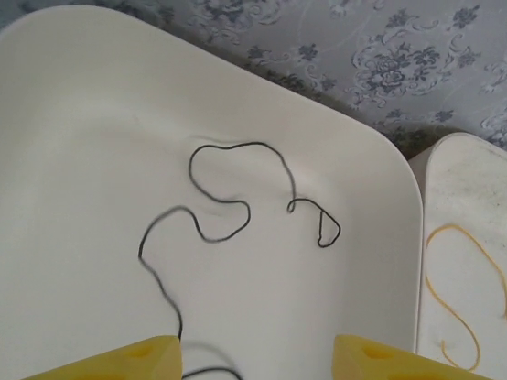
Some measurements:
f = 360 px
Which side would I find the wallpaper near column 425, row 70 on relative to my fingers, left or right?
Right.
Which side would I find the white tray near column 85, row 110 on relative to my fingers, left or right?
Left.
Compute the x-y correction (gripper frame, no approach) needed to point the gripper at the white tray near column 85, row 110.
4.4 in to the left / 1.4 in up.
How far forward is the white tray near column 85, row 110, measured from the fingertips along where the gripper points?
6.8 in.
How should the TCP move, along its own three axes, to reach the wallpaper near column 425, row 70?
4.2 in to the right / 2.4 in up / 7.0 in forward.
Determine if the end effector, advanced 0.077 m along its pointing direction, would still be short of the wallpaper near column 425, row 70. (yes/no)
Yes.
